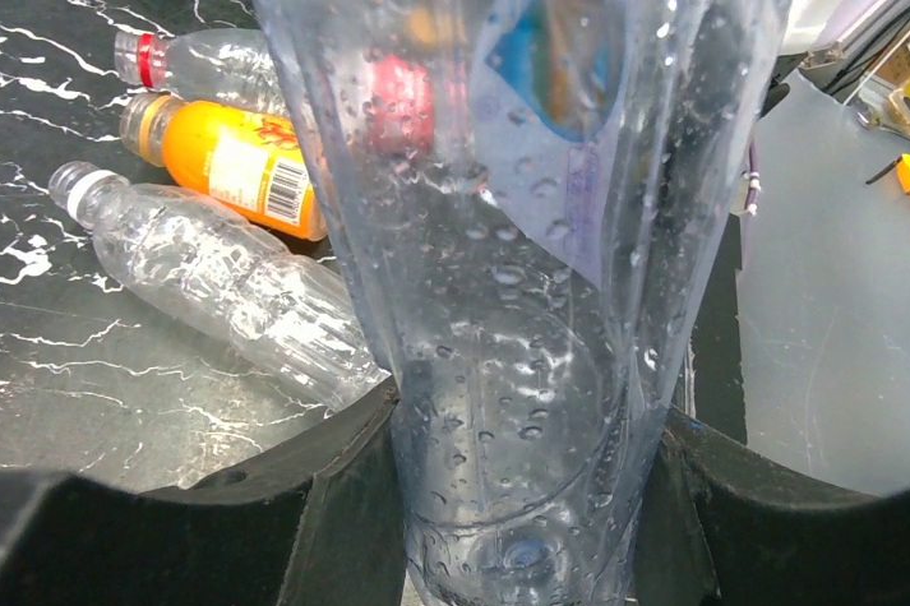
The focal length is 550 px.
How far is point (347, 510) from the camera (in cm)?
8.6
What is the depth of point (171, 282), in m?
0.275
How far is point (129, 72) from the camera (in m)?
0.320
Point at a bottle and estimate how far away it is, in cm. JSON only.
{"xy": [203, 264], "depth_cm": 27.3}
